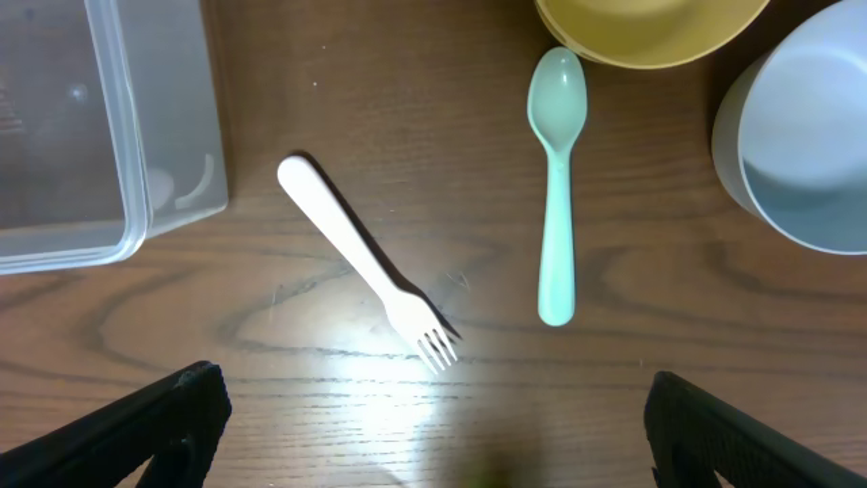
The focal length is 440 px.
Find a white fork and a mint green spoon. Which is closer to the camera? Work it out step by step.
White fork: pixel (413, 319), depth ≈ 27.8 cm
Mint green spoon: pixel (558, 87), depth ≈ 24.3 cm
Compare the depths: 24.3 < 27.8
Closer: mint green spoon
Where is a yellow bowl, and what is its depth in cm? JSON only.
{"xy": [642, 34], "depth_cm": 23.7}
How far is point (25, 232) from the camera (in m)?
0.284
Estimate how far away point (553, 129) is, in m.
0.248
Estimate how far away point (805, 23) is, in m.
0.193
